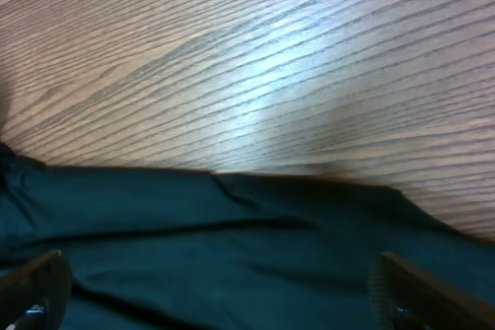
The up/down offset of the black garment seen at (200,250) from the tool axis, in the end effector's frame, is 147 millimetres down.
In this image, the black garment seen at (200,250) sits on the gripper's left.
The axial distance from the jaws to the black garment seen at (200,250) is 172 millimetres.
